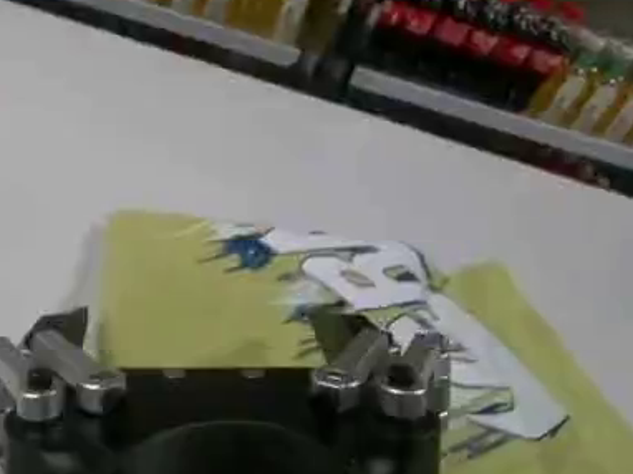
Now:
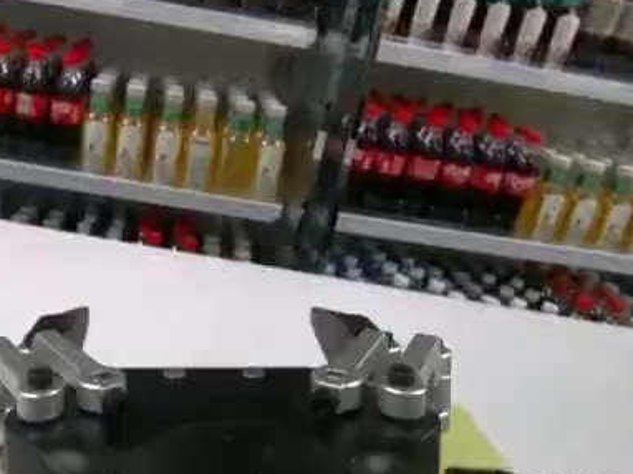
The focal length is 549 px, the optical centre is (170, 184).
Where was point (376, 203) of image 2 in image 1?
[396, 62]
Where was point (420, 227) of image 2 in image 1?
[433, 92]
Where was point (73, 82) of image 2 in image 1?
out of view
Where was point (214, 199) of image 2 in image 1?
[233, 35]
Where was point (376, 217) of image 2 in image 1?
[392, 77]
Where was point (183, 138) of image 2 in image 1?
out of view
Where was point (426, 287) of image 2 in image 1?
hidden
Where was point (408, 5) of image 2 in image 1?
out of view
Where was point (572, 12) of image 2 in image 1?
out of view
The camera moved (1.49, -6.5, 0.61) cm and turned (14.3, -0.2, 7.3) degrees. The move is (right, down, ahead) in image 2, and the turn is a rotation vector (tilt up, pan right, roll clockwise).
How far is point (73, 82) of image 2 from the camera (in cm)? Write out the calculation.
Match in image 1: out of view, so can't triangulate
Estimated depth ~ 110.8 cm
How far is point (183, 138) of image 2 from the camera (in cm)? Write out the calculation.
Match in image 1: out of view, so can't triangulate
Estimated depth ~ 114.6 cm
